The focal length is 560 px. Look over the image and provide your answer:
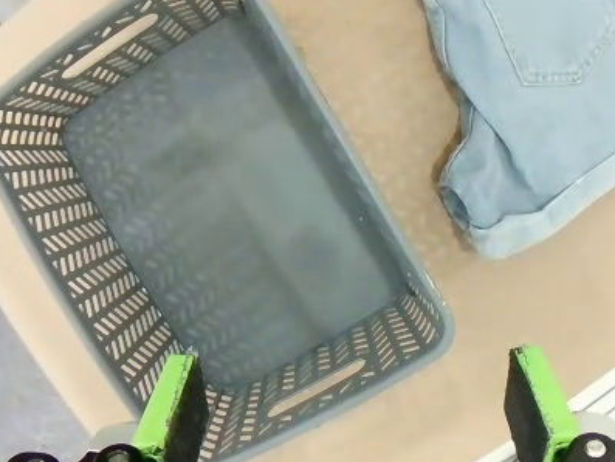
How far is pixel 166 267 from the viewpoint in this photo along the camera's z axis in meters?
0.476

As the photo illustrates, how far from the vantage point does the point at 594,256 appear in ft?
1.526

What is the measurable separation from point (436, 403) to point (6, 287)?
423mm

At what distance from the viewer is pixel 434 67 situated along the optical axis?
17.55 inches

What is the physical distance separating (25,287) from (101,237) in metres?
0.119

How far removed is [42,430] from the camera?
59.21 inches

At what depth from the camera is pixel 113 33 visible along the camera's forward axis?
0.355 m

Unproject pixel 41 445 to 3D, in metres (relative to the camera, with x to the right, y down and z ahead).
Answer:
(-0.824, 0.673, 1.514)

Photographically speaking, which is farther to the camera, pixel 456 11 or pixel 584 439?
pixel 456 11

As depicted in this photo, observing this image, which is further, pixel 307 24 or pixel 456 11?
pixel 307 24

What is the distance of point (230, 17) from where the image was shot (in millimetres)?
440

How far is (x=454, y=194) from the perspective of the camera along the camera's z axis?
422 millimetres

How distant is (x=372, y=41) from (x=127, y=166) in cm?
23.4

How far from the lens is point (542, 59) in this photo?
1.378 ft

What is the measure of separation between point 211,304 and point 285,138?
6.15 inches

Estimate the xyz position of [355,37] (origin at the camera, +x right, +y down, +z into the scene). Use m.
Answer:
(0.039, -0.160, 0.445)

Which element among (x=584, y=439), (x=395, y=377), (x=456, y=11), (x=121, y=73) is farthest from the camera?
(x=121, y=73)

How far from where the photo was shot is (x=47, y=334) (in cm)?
50.0

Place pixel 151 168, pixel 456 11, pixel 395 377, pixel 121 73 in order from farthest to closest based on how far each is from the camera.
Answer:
pixel 151 168, pixel 121 73, pixel 456 11, pixel 395 377

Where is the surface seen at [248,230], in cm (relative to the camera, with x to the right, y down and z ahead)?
(-4.9, 0.0, 46.8)

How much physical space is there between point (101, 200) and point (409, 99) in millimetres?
279

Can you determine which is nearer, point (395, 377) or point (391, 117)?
point (395, 377)

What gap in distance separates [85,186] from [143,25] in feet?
0.531
